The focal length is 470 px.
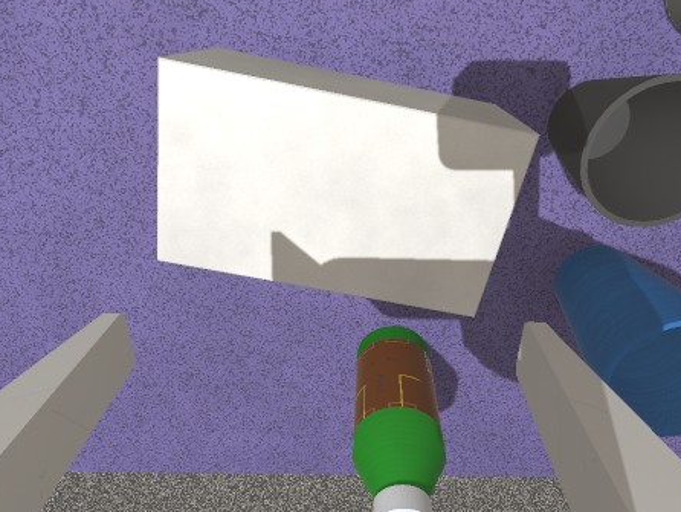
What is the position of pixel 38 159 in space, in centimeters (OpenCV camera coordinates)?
(-18.9, -6.0, 30.4)

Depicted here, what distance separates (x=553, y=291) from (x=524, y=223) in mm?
57

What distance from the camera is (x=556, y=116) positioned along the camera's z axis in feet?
0.845

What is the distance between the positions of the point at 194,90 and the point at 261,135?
0.105 ft

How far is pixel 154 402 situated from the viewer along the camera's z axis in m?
0.390

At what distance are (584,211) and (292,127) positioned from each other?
7.91 inches

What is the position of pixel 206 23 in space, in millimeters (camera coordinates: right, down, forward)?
(-73, -128, 262)

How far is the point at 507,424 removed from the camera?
0.379m

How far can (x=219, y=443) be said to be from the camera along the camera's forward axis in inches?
16.01

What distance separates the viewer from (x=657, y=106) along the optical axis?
239 millimetres

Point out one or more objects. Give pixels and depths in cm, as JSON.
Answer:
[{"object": "box", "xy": [333, 179], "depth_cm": 21.1}, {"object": "bottle", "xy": [397, 434], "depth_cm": 25.6}, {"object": "cup", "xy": [648, 144], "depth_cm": 25.2}]

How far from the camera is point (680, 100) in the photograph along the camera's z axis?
219 mm

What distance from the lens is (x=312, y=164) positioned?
8.21 inches

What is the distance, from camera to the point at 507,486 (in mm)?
1379
